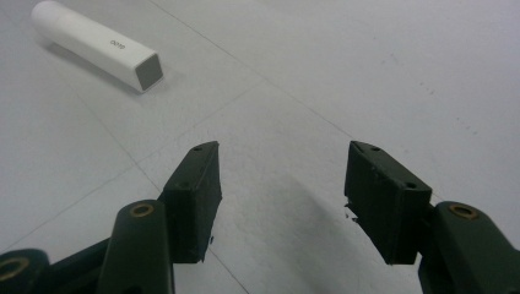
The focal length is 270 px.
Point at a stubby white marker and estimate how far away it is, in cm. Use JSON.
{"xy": [95, 42], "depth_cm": 15.2}
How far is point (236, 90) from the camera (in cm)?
16.5
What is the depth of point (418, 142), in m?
0.15
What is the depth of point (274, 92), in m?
0.17
